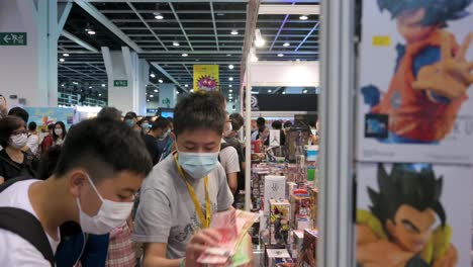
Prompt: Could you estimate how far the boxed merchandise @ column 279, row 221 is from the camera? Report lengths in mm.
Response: 3193mm

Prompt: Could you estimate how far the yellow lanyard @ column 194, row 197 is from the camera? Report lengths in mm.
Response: 2306mm

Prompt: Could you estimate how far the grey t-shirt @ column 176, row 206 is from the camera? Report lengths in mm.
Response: 2266mm

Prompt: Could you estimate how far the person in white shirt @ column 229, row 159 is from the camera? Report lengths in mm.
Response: 3992mm

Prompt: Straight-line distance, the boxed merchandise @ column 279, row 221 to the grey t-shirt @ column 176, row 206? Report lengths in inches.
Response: 40.8in

